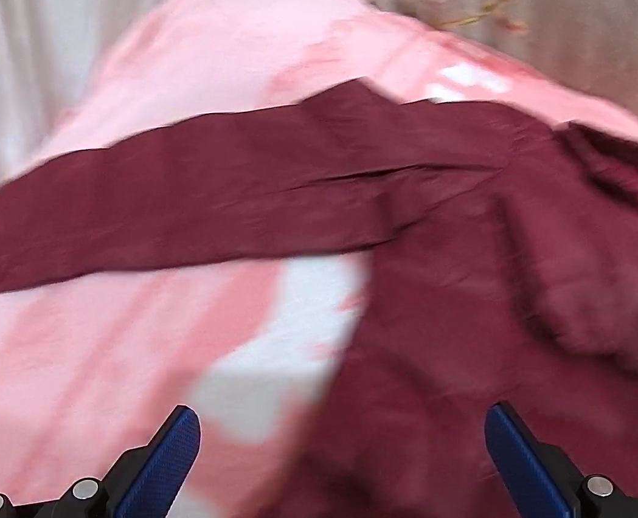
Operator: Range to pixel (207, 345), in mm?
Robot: 179 mm
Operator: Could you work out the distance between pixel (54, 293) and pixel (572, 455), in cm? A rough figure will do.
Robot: 30 cm
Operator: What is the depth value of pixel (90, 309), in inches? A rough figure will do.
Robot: 7 in
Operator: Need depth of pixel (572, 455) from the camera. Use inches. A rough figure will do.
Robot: 5 in
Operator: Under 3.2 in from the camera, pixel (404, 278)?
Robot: No
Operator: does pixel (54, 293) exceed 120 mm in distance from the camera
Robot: Yes
